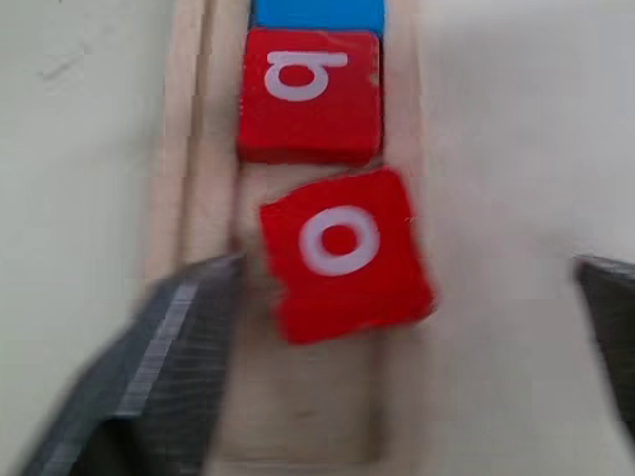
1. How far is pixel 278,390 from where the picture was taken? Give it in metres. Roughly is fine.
0.10 metres
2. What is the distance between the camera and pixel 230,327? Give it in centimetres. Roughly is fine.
9 centimetres
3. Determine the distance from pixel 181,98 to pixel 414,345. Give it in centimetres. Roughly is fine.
7 centimetres
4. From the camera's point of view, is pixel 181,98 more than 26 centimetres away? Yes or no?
no
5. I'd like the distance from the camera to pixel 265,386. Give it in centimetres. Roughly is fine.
10 centimetres
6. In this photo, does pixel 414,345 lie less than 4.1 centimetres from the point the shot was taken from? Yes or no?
no
